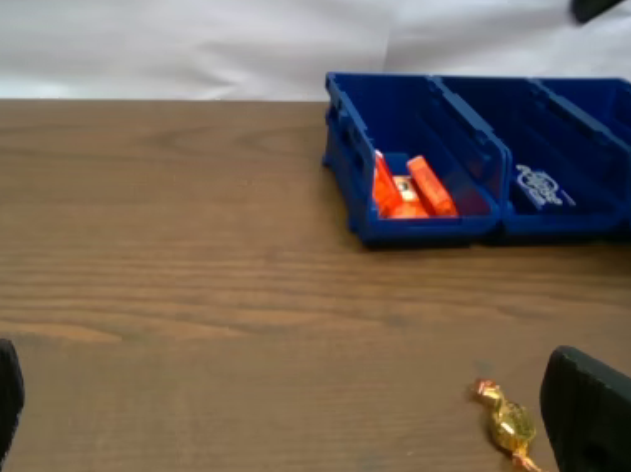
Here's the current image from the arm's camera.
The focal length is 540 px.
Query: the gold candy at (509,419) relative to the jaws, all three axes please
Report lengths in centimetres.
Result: 11.4 cm to the right, 15.8 cm down and 12.8 cm forward, relative to the hand.
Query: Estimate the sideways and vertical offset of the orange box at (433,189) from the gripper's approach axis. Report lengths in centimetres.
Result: The in-plane displacement from the gripper axis to the orange box at (433,189) amounts to 10.7 cm to the right and 12.1 cm down.
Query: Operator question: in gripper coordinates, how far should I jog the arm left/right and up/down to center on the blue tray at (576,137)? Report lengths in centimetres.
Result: The alignment correction needed for the blue tray at (576,137) in the gripper's frame is 22.8 cm to the right and 9.2 cm down.
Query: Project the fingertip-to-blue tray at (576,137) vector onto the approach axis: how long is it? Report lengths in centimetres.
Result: Still 35.5 cm.
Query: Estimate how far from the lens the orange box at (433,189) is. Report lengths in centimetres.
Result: About 42.2 cm.
